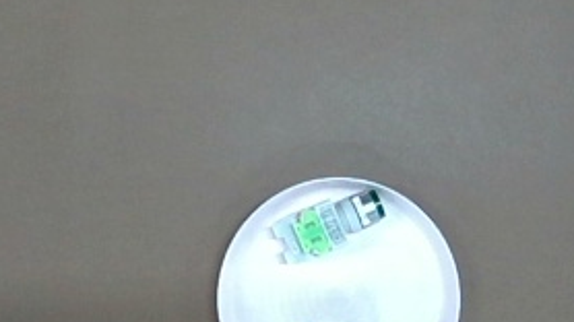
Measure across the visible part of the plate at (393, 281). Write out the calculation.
Real size: about 18.4 cm
Opposite edges: (217, 299), (459, 299)
Apparent size = 459 - 217 = 242 px
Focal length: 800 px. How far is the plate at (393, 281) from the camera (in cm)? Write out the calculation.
Depth = focal length * real size / apparent size = 800 * 18.4 / 242 = 60.8 cm
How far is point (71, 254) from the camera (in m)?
0.624
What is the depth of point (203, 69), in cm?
63.1
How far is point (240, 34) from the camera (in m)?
0.632
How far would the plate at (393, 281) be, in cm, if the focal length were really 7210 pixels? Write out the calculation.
Depth = focal length * real size / apparent size = 7210 * 18.4 / 242 = 548.2 cm
